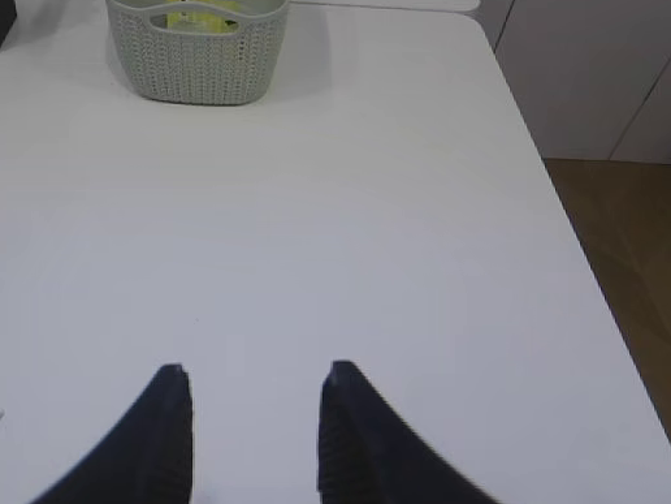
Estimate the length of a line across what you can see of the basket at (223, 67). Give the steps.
Physical size: about 13.9 cm
Edges: (112, 32), (284, 32)
Apparent size = 284 - 112 = 172 px
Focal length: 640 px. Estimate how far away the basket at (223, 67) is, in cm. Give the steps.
Distance from the camera = focal length * physical size / apparent size = 640 * 13.9 / 172 = 51.7 cm
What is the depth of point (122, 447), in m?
0.086
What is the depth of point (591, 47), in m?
1.535
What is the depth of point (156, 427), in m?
0.090
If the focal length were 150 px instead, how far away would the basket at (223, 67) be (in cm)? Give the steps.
Distance from the camera = focal length * physical size / apparent size = 150 * 13.9 / 172 = 12.1 cm
